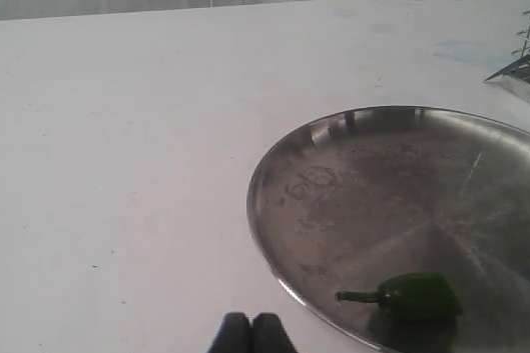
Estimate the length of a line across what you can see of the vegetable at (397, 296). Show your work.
Real span ≈ 2.3 cm
Edges: (396, 277), (400, 319)
Apparent span = √((400 − 396)² + (319 − 277)²) = 42 px
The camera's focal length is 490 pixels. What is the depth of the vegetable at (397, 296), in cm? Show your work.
Distance = focal length × real span / apparent span = 490 × 2.3 / 42 = 26.8 cm
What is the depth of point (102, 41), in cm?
60.4
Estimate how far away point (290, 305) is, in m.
0.285
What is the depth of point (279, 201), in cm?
35.9
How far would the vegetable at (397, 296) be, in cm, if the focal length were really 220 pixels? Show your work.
Distance = focal length × real span / apparent span = 220 × 2.3 / 42 = 12.0 cm
